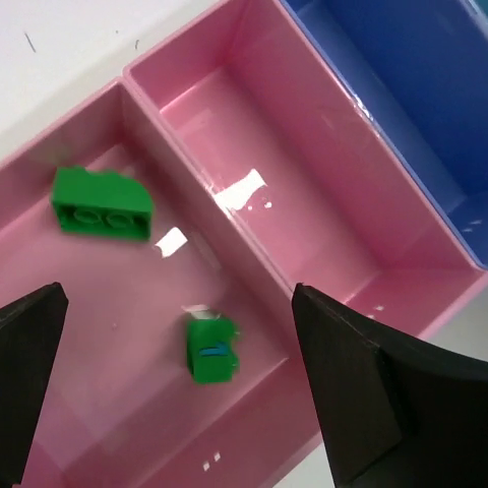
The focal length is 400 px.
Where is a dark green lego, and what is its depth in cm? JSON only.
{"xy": [106, 203], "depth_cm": 19.0}
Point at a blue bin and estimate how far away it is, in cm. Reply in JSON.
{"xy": [420, 65], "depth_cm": 21.8}
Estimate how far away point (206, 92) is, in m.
0.232
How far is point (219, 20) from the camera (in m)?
0.177
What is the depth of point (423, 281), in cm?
19.9
